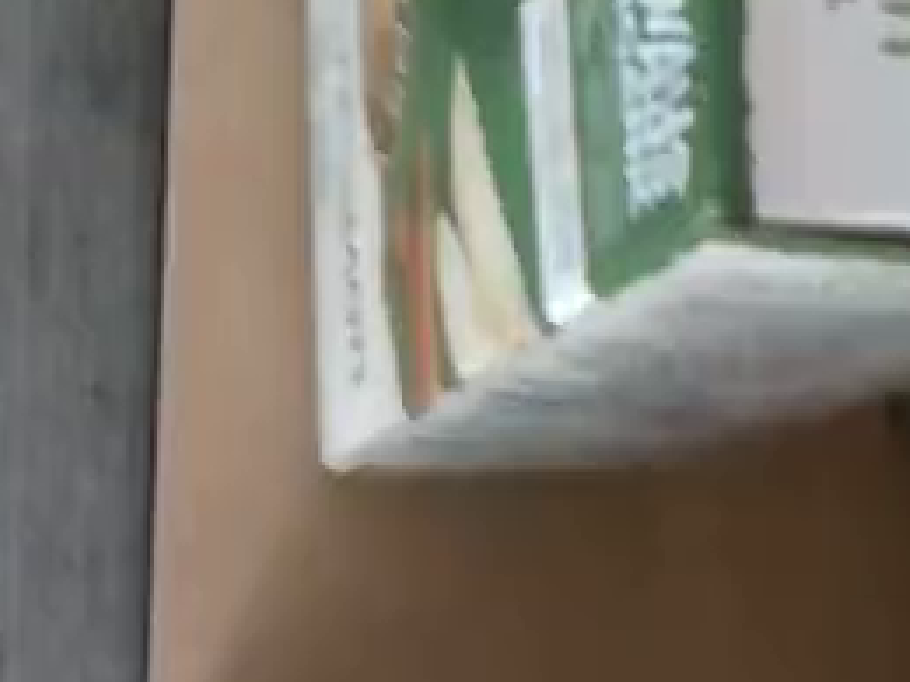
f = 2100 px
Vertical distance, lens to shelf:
37.6cm
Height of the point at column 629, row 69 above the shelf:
18.7cm
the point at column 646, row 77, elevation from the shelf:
19.1cm
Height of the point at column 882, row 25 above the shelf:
20.1cm
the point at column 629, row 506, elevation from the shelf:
0.0cm
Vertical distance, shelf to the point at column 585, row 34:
17.4cm
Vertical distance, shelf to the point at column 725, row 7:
20.1cm
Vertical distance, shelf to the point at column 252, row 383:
0.0cm
